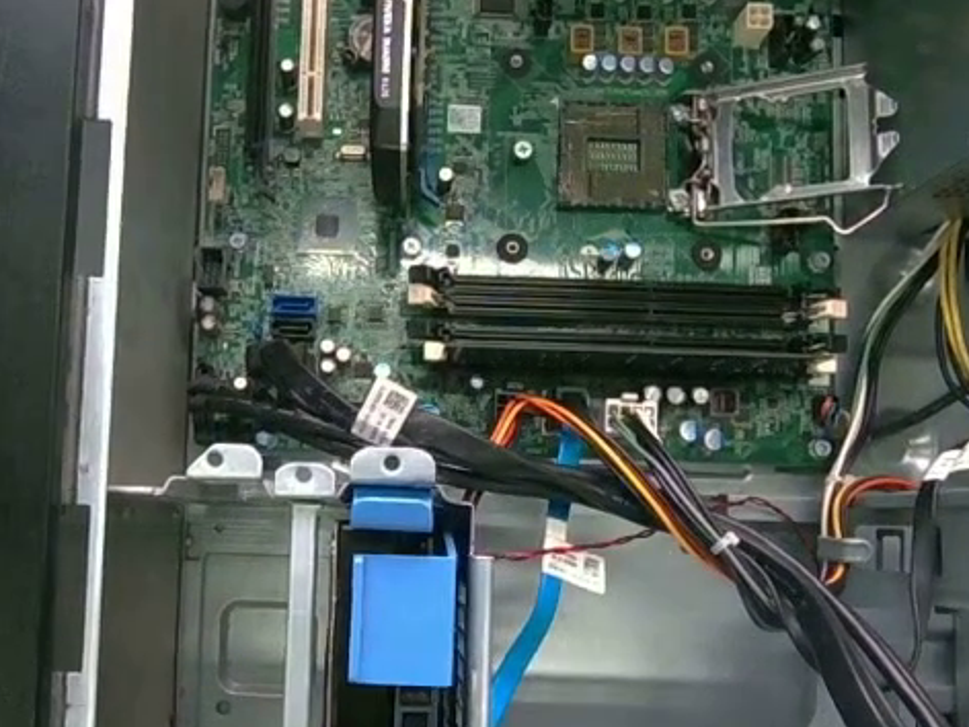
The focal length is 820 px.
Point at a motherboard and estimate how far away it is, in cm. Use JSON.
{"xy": [456, 152], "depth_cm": 31.5}
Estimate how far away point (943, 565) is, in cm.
24.4
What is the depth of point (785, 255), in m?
0.310
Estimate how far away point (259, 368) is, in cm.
27.1
